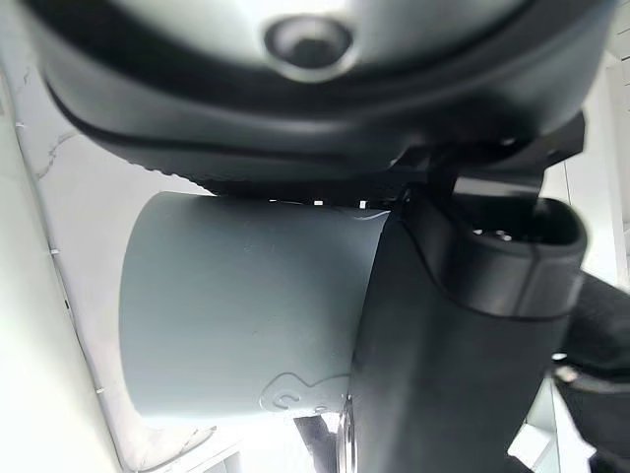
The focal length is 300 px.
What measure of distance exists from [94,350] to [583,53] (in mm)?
694

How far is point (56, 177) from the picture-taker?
0.510 meters

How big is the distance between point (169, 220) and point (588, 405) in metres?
0.133

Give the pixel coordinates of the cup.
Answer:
(245, 316)

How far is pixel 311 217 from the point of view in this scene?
0.098 m

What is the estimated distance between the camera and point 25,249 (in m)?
0.432

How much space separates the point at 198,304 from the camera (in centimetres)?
8.5

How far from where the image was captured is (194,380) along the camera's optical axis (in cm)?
8.6

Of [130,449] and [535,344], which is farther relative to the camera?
[130,449]

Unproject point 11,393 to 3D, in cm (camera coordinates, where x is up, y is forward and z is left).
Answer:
(-17.4, 35.0, 38.1)

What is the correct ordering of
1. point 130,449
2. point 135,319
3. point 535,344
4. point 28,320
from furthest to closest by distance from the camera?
point 130,449
point 28,320
point 135,319
point 535,344

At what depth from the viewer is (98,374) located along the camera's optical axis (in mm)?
530

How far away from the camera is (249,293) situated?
3.43 inches

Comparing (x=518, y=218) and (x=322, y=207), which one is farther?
(x=322, y=207)

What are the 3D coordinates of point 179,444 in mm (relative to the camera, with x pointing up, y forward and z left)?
(-397, 605, 302)

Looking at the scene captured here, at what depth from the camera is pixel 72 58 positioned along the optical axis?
0.043 meters

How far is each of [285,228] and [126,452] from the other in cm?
69.6

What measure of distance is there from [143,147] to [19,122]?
2.179 ft
